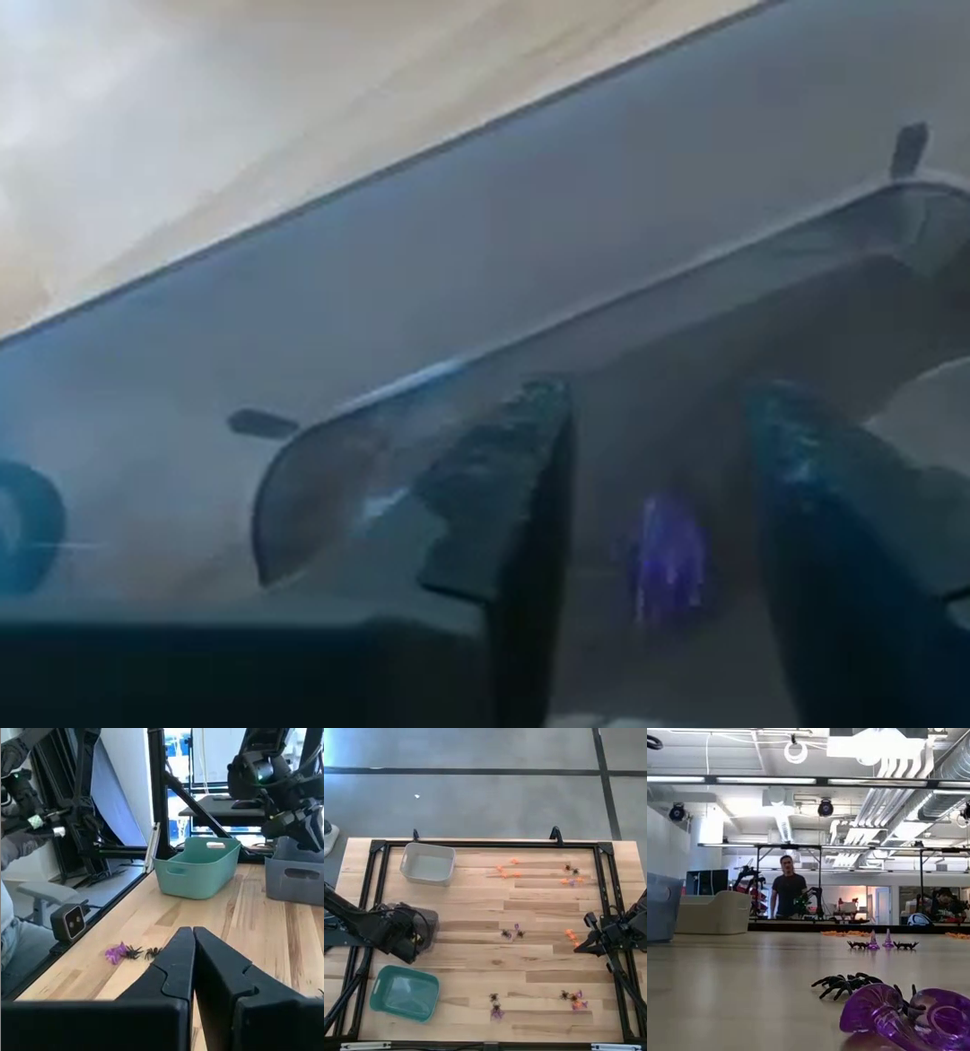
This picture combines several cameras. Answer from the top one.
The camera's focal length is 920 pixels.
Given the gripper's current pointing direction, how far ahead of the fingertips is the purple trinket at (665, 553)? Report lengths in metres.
0.054
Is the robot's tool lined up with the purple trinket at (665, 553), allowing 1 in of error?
no
